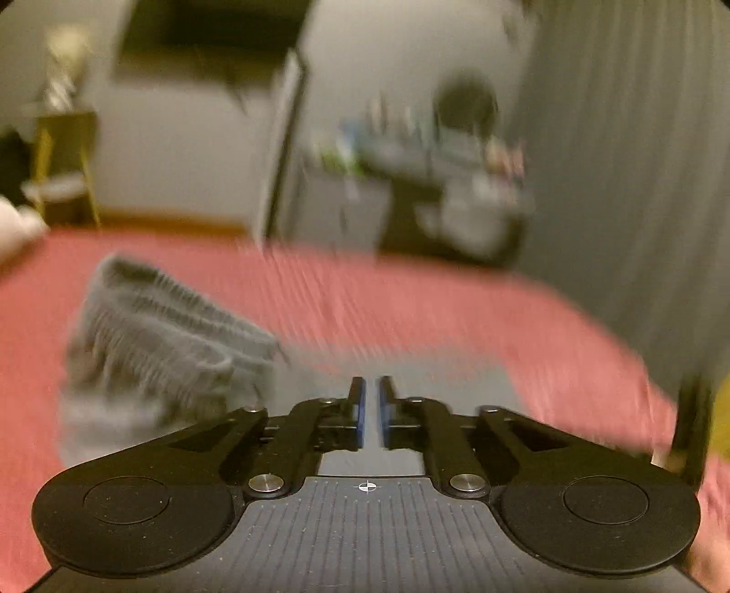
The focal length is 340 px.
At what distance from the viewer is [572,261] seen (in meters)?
1.403

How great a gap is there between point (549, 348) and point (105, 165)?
6.751 ft

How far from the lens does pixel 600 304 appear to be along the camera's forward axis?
125.3 cm

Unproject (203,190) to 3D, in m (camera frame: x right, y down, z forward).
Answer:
(-0.886, -0.599, 1.612)

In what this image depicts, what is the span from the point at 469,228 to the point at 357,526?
1.547 meters

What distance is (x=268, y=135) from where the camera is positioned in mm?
1572

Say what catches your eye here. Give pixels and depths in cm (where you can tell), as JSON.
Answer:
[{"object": "gathered waistband", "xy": [155, 338]}, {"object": "grey curtain", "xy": [639, 160], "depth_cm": 103.8}]

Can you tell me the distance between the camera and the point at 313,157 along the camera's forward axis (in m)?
1.477

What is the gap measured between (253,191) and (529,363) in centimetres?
165.5

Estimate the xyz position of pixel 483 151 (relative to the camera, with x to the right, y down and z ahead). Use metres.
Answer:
(0.590, -0.775, 1.557)

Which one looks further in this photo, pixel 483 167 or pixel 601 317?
pixel 483 167

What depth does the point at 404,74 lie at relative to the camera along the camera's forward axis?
1.504 m

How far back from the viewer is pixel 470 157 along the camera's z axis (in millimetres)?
1529

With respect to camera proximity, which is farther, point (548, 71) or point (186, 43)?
point (548, 71)

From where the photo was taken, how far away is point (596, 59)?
3.710 feet

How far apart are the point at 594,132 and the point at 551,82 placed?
47.3cm

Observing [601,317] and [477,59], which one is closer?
[601,317]

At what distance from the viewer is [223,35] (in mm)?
1137
